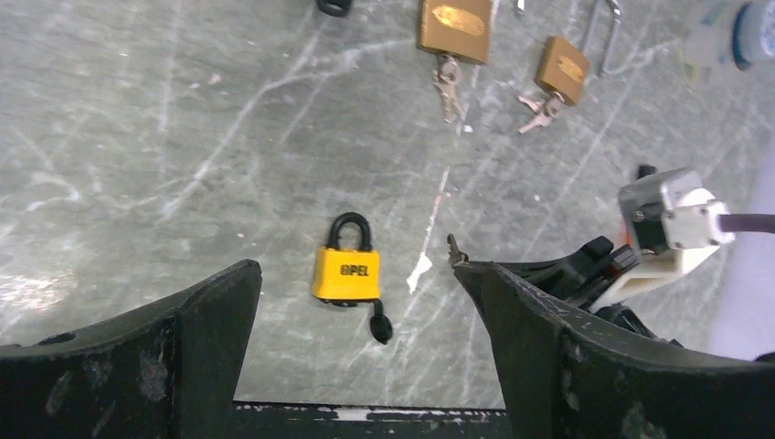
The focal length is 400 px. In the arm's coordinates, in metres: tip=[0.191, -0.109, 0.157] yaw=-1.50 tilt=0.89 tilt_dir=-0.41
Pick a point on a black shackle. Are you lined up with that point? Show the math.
Black shackle: at (351, 217)
Where the gripper would land if lowered vertically: (271, 222)
Error right in the picture ≈ 0.055 m
Error up in the picture ≈ 0.002 m
Picture right, in the arm's axes = (cos(yaw), sin(yaw)) = (cos(-1.50), sin(-1.50)) = (0.071, -0.997)
Picture up, in the arm's axes = (-sin(yaw), cos(yaw)) = (0.997, 0.071)
Move = error right × picture right + error up × picture up = 0.055 × (0.071, -0.997) + 0.002 × (0.997, 0.071) = (0.006, -0.055) m
New position = tip + move = (0.191, -0.109) + (0.006, -0.055) = (0.197, -0.164) m
Distance to move = √(0.006² + (-0.055)²) = 0.055 m
Lined up (within 0.02 m)? 0.055 ≥ 0.02, so no
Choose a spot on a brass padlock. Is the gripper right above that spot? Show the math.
Brass padlock: at (453, 18)
Where the gripper would land if lowered vertically: (271, 222)
Error right in the picture ≈ 0.137 m
Error up in the picture ≈ 0.155 m
Picture right, in the arm's axes = (cos(yaw), sin(yaw)) = (cos(-1.50), sin(-1.50)) = (0.071, -0.997)
Picture up, in the arm's axes = (-sin(yaw), cos(yaw)) = (0.997, 0.071)
Move = error right × picture right + error up × picture up = 0.137 × (0.071, -0.997) + 0.155 × (0.997, 0.071) = (0.164, -0.126) m
New position = tip + move = (0.191, -0.109) + (0.164, -0.126) = (0.355, -0.235) m
Distance to move = √(0.164² + (-0.126)²) = 0.207 m
Lined up (within 0.02 m)? 0.207 ≥ 0.02, so no
